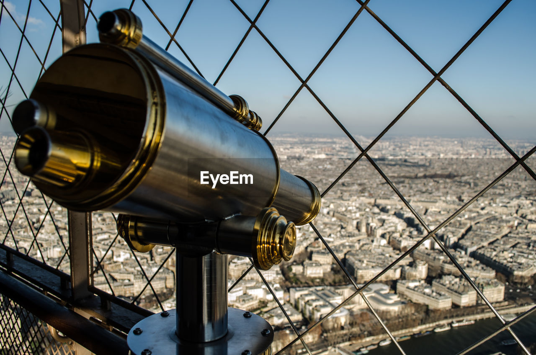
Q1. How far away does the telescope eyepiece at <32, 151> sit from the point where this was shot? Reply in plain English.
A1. Seen from the camera, the telescope eyepiece at <32, 151> lies at a depth of 540 mm.

